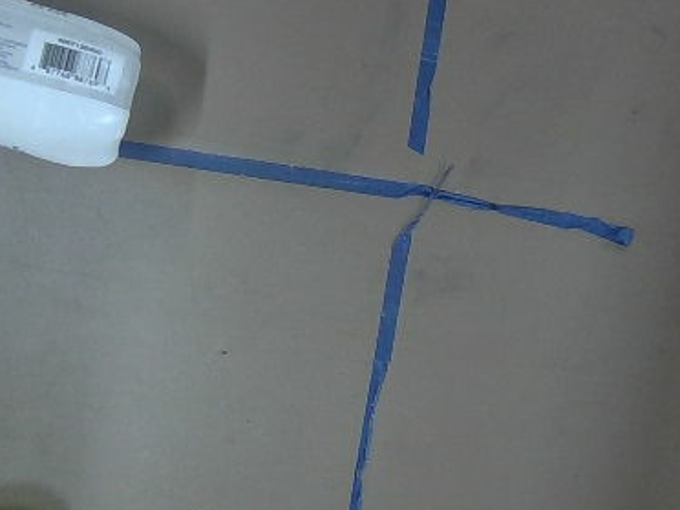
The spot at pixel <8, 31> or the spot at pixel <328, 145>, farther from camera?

spot at pixel <328, 145>

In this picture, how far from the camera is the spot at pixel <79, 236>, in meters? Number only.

0.492

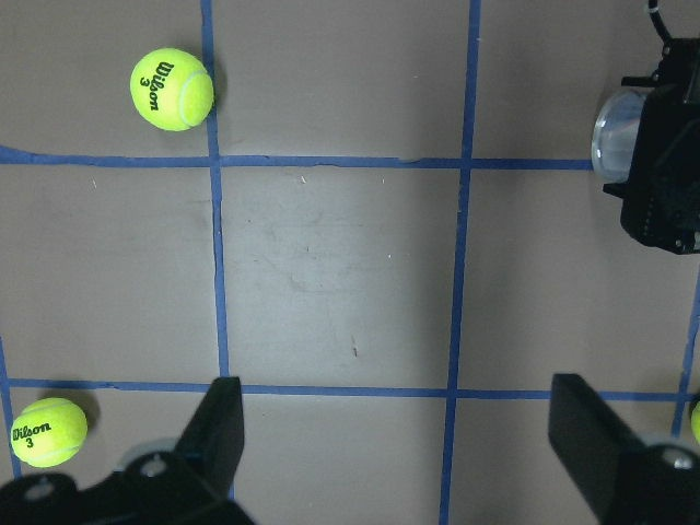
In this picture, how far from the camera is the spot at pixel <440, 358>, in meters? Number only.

0.523

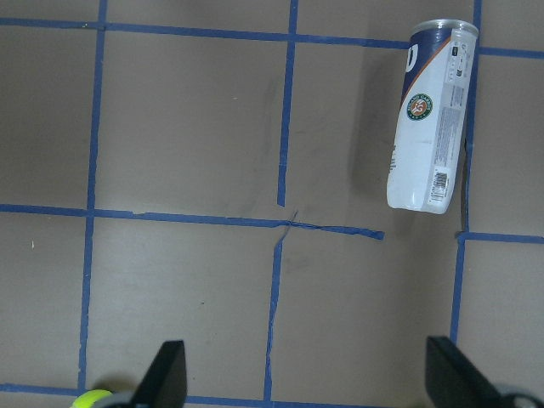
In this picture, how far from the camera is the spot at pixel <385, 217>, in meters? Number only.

0.507

